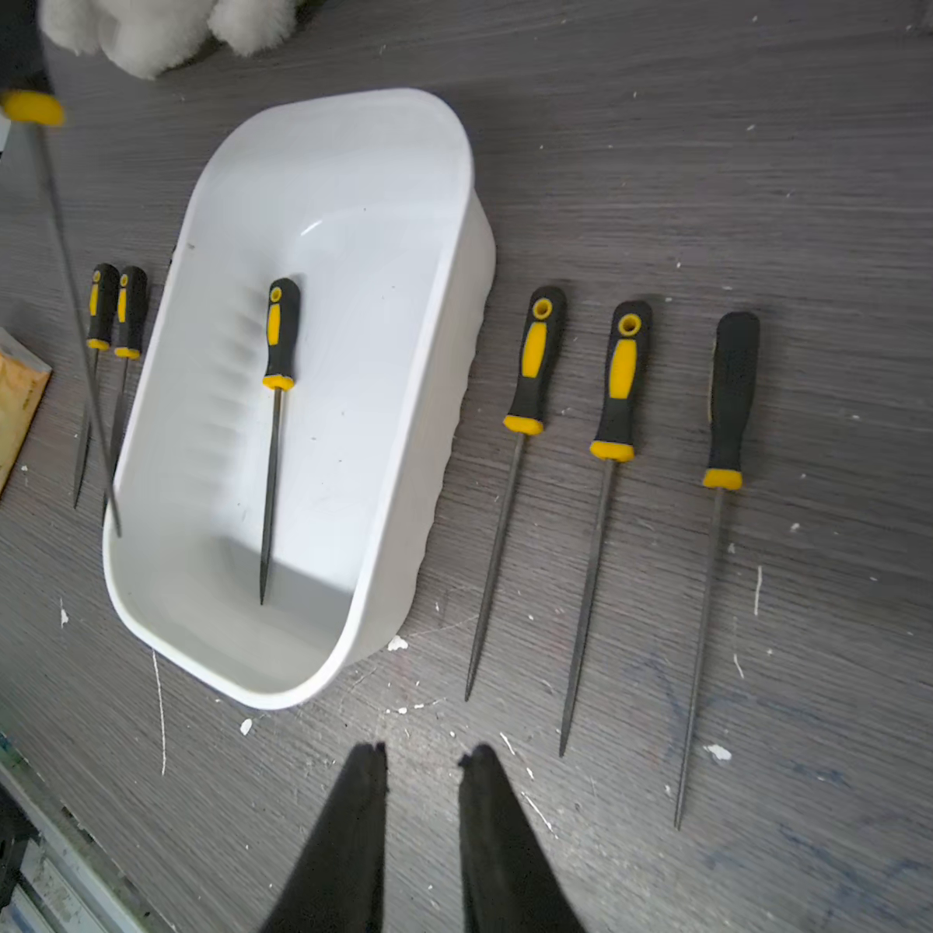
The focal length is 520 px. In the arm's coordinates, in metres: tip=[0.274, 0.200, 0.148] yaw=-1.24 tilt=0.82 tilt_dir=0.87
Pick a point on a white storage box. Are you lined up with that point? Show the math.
White storage box: pixel (459, 152)
Where the gripper would land if lowered straight down: (594, 673)
Gap right in the picture ≈ -0.025 m
Gap up in the picture ≈ 0.182 m
Picture right, in the arm's axes = (cos(yaw), sin(yaw)) = (cos(-1.24), sin(-1.24)) = (0.325, -0.946)
Picture up, in the arm's axes = (-sin(yaw), cos(yaw)) = (0.946, 0.325)
Move = gap right × picture right + gap up × picture up = -0.025 × (0.325, -0.946) + 0.182 × (0.946, 0.325) = (0.164, 0.083) m
Target = tip + move = (0.274, 0.200) + (0.164, 0.083) = (0.438, 0.283) m
Distance to move = √(0.164² + 0.083²) = 0.184 m
Lined up (within 0.02 m)? 0.184 ≥ 0.02, so no
